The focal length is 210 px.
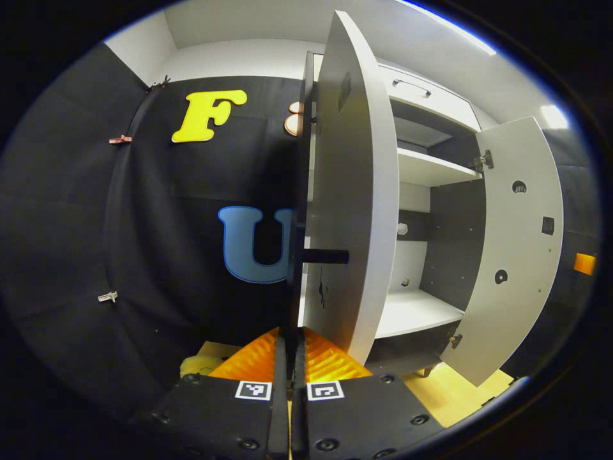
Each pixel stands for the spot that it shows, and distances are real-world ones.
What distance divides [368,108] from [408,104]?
457 mm

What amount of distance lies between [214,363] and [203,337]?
1.079 feet

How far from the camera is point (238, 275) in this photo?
703 mm

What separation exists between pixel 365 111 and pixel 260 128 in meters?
0.724

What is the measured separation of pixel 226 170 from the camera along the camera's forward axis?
661 millimetres

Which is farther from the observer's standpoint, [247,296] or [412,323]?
[247,296]

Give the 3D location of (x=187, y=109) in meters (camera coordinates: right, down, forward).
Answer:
(-0.475, -0.570, 0.595)

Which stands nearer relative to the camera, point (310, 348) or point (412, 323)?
point (310, 348)

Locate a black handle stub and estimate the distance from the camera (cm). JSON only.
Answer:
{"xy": [324, 256], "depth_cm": 11.5}

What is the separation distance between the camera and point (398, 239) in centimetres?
68.3

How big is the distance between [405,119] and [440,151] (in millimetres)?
238

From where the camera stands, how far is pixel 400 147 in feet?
2.159

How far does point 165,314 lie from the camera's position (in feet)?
2.058

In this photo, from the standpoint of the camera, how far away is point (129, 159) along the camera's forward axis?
1.752ft

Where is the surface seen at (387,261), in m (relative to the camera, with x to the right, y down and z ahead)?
(0.040, 0.017, 0.094)

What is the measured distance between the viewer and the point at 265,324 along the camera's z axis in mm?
739

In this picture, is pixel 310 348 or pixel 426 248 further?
pixel 426 248

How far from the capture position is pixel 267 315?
739mm
